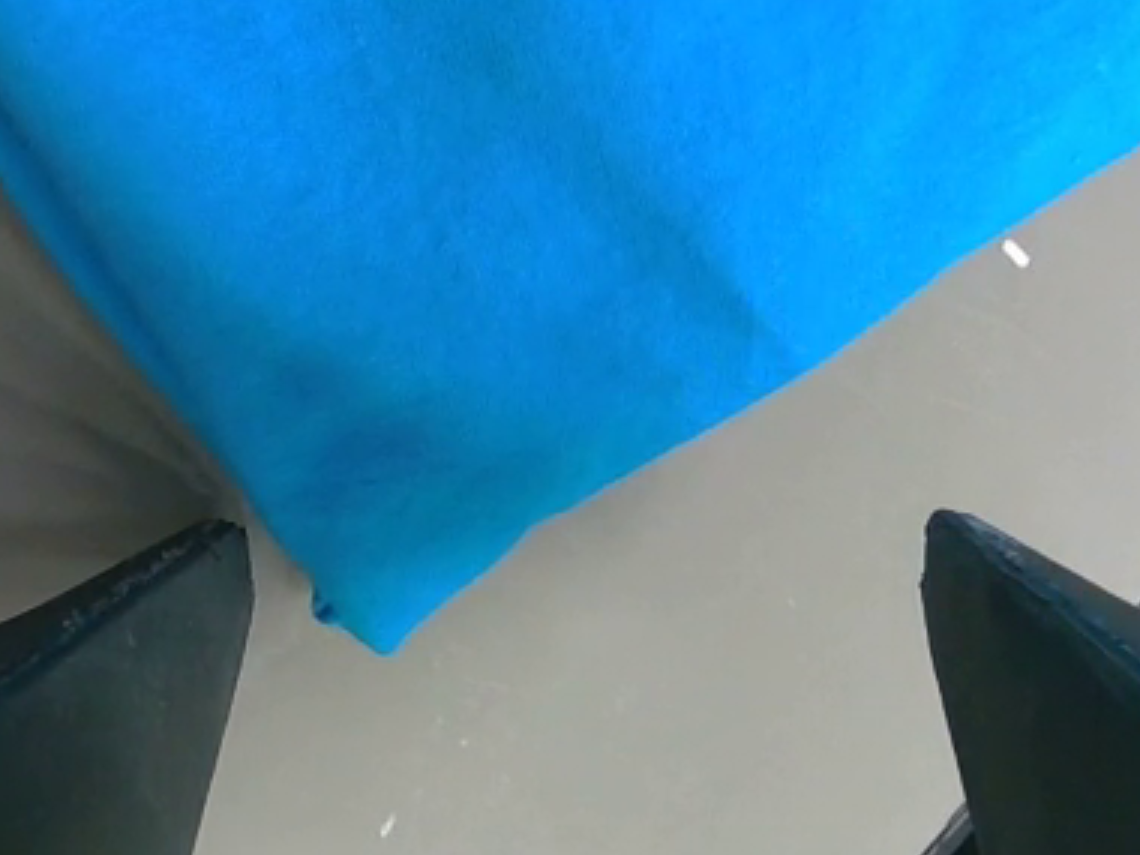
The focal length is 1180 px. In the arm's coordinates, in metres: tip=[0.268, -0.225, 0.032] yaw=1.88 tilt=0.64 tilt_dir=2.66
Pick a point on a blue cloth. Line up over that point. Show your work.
Blue cloth: at (484, 64)
Where the gripper would land: (558, 525)
Gap right in the picture ~ -0.011 m
Gap up in the picture ~ 0.061 m
Picture right, in the arm's axes = (cos(yaw), sin(yaw)) = (cos(1.88), sin(1.88)) = (-0.304, 0.953)
Picture up, in the arm's axes = (-sin(yaw), cos(yaw)) = (-0.953, -0.304)
Move = gap right * picture right + gap up * picture up = -0.011 * (-0.304, 0.953) + 0.061 * (-0.953, -0.304) = (-0.055, -0.029) m
Goal = tip + move = (0.268, -0.225) + (-0.055, -0.029) = (0.213, -0.254) m
Distance to move = sqrt((-0.055)**2 + (-0.029)**2) = 0.062 m
Lined up to begin with (within 0.02 m)? 0.062 >= 0.02, so no
